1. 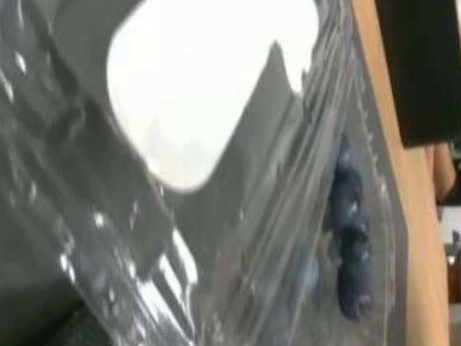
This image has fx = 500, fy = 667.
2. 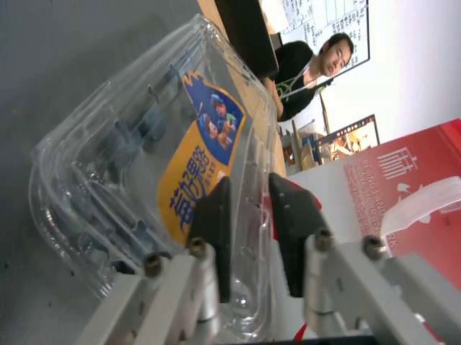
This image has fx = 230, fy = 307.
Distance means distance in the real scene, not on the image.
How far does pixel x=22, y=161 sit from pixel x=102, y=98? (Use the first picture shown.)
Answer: 3 cm
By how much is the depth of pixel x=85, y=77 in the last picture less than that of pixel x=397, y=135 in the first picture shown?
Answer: 41 cm
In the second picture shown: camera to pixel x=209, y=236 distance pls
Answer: 10 cm
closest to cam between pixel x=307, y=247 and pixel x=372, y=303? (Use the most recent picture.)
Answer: pixel x=372, y=303
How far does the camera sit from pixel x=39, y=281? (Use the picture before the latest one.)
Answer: 11 cm
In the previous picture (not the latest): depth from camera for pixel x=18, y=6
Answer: 12 cm
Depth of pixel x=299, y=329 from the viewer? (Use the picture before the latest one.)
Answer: 21 cm
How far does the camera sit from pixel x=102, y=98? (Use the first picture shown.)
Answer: 13 cm
